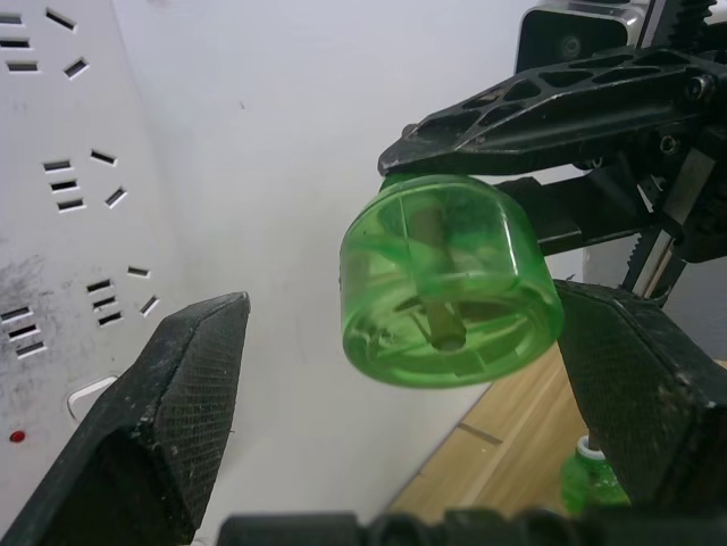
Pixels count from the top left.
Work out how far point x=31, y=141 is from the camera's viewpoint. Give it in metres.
Roughly 0.147 metres from the viewpoint.
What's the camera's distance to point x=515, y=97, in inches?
Estimated at 4.0 inches.
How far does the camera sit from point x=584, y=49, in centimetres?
Close to 14.5 centimetres.
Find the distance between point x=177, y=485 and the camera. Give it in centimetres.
6.6 centimetres, roughly.
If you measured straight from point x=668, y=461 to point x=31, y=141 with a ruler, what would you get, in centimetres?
18.9 centimetres
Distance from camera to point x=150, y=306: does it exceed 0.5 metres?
No
